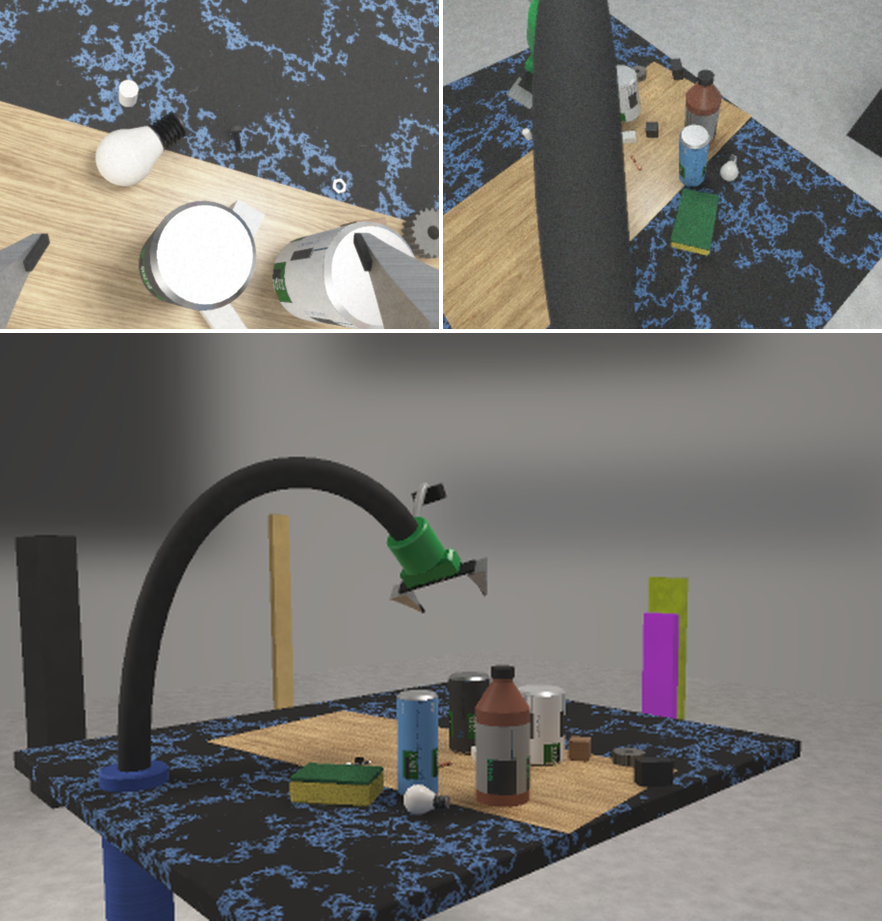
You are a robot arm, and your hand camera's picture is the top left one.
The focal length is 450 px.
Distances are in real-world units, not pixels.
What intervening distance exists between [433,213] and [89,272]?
1.064 feet

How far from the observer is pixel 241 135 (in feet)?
1.40

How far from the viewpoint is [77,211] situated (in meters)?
0.38

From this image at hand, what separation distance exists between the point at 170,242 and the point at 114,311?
0.13 metres

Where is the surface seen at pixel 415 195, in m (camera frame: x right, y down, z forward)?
(0.201, 0.032, 0.455)

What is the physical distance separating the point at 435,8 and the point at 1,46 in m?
0.47

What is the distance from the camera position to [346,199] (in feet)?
1.43

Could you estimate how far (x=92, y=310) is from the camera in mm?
358

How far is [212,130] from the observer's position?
42.2cm

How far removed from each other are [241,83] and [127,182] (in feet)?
0.52

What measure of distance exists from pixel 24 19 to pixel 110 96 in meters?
0.10

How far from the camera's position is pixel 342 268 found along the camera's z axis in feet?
0.98

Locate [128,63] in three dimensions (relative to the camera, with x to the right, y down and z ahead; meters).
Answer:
(-0.085, -0.095, 0.420)

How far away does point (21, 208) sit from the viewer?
0.37 meters

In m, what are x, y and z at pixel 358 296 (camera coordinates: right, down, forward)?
(0.093, 0.088, 0.296)

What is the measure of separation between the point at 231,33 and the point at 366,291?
28.2cm

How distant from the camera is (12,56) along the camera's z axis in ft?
1.30

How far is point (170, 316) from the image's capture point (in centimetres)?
37.0
